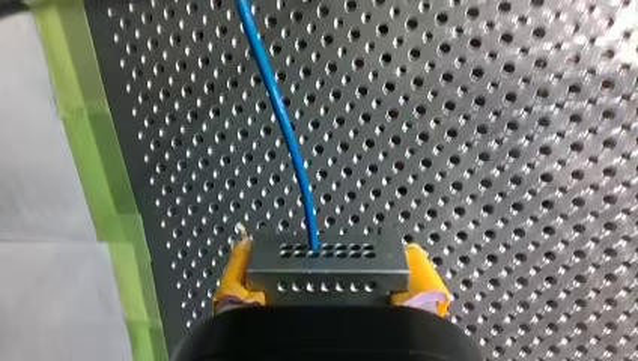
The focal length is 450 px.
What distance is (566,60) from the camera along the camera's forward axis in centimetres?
30.0

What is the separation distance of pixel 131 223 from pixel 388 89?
0.842 feet

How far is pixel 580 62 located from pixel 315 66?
7.03 inches

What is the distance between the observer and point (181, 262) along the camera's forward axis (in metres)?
0.411

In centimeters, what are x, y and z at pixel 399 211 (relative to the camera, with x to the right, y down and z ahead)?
(6.1, 1.4, 35.2)

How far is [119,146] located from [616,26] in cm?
38.2

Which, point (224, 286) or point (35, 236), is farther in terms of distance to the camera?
point (35, 236)

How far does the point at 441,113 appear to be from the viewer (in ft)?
1.069

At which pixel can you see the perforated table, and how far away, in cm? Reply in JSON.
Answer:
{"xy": [488, 151], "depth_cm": 32.6}

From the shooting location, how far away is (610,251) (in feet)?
1.072

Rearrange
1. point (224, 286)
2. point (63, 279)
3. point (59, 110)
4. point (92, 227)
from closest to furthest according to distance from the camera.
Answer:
point (224, 286)
point (59, 110)
point (92, 227)
point (63, 279)

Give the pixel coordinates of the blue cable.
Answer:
(282, 113)

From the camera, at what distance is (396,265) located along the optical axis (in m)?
0.112

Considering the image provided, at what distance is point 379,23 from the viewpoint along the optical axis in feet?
1.047

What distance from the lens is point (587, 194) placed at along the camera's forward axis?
319 millimetres

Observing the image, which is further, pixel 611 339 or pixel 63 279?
pixel 63 279

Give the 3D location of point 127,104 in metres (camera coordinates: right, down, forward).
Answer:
(-0.162, -0.074, 0.380)

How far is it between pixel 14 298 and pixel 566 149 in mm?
540

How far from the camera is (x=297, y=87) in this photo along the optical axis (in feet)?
1.142

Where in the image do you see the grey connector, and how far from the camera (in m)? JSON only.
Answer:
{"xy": [328, 260], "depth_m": 0.114}
